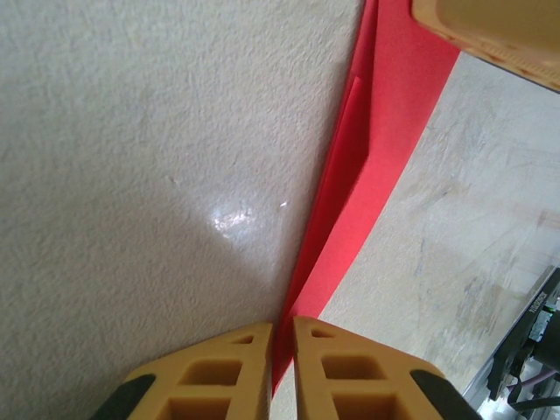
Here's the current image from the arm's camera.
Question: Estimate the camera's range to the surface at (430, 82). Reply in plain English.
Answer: It's roughly 4.1 in from the lens.

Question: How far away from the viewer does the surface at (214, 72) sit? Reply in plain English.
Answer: Somewhere near 2.4 in.

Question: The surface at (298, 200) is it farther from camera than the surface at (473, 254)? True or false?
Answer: False

